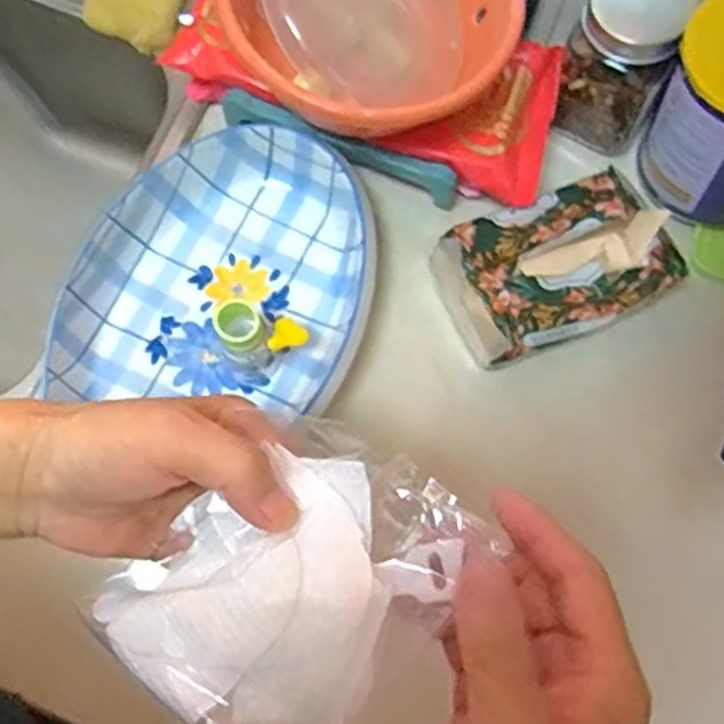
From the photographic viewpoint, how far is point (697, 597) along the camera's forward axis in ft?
1.58

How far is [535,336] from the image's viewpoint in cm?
48.4

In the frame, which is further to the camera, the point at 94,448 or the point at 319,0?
the point at 319,0

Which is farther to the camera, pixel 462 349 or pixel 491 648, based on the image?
pixel 462 349

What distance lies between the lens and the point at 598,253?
18.05 inches

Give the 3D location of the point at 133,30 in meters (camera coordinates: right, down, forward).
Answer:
(-0.173, -0.250, 0.559)

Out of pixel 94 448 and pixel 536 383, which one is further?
pixel 536 383

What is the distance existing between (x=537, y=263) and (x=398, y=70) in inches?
6.17

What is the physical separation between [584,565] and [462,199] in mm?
320

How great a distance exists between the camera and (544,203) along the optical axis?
50.6 cm

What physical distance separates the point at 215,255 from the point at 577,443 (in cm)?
27.3

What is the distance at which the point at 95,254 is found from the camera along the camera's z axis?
473 mm

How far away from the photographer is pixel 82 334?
1.572 feet

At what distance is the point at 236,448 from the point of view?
0.860ft

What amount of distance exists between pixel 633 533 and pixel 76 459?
0.36 m

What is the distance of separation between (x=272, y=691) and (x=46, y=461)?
0.11 m

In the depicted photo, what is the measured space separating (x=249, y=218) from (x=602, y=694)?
0.38 meters

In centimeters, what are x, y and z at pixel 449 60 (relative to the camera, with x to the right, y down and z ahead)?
(5.7, -19.5, 48.6)

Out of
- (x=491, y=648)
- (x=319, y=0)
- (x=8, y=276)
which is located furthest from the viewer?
(x=8, y=276)

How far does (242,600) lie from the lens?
262mm

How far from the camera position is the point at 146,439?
0.849 ft

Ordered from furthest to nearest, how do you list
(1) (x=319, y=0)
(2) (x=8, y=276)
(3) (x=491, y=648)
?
(2) (x=8, y=276) → (1) (x=319, y=0) → (3) (x=491, y=648)

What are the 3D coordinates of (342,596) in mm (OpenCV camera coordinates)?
(-7, 80, 258)
